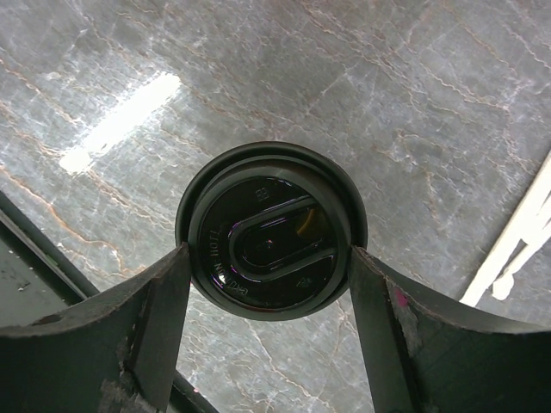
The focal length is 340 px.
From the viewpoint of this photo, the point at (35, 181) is 24.0 cm away.
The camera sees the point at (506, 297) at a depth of 27.7 cm.
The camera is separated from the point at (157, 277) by 10.5 cm.
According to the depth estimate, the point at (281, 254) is 15.0 cm from the camera.
